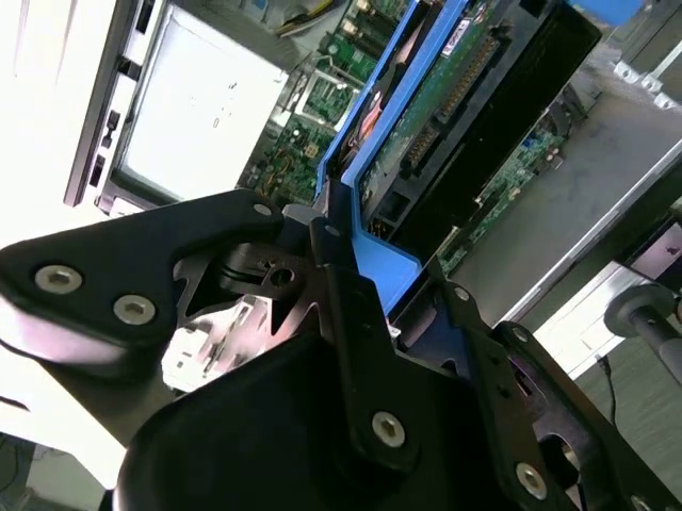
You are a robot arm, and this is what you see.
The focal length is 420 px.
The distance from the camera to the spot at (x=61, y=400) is 0.065 m.
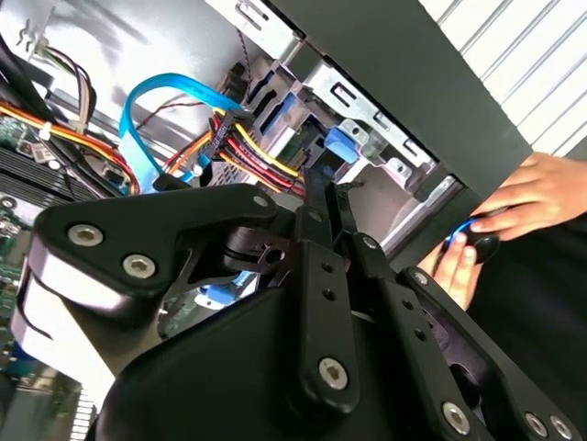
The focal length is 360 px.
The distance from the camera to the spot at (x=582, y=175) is 0.422 m.
